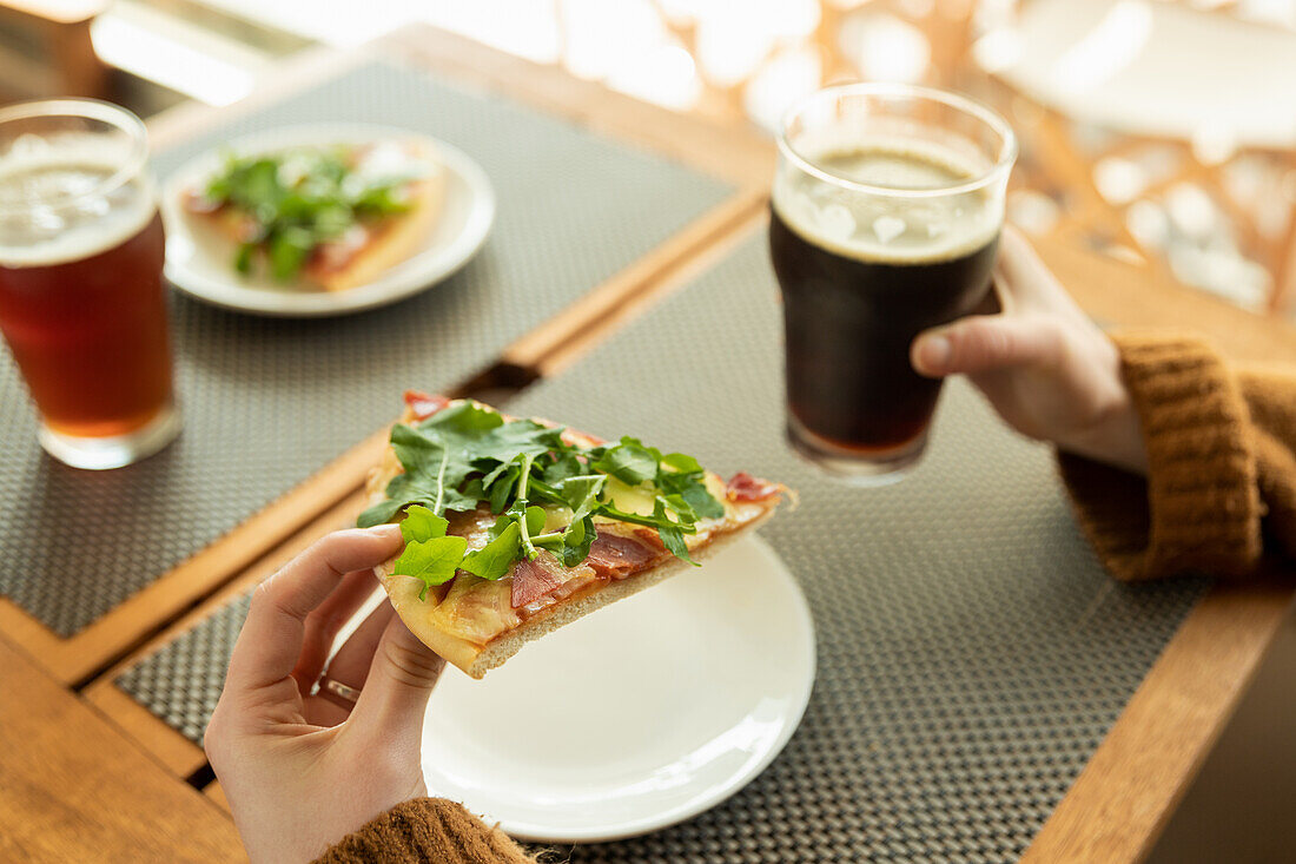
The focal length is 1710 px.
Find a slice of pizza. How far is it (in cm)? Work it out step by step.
Pixel: (536, 525)
Edge pixels: (362, 525), (789, 493)
Size in pixels = √((789 − 362)² + (525 − 493)²) = 428 px
True size ≈ 16.3 cm
Depth = focal length × true size / size in pixels = 1710 × 16.3 / 428 = 65.1 cm
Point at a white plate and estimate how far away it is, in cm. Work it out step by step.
Pixel: (633, 708)
Edge pixels: (435, 795), (812, 622)
Size in pixels = √((812 − 435)² + (795 − 622)²) = 415 px
True size ≈ 16.2 cm
Depth = focal length × true size / size in pixels = 1710 × 16.2 / 415 = 66.8 cm
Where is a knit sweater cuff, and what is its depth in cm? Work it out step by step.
Pixel: (1181, 469)
Edge pixels: (1168, 574), (1183, 337)
Size in pixels = √((1183 − 1168)² + (574 − 337)²) = 237 px
True size ≈ 10.5 cm
Depth = focal length × true size / size in pixels = 1710 × 10.5 / 237 = 75.8 cm
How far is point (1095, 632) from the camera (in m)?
0.730
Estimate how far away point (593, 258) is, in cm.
96.3
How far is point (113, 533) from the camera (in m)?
0.763
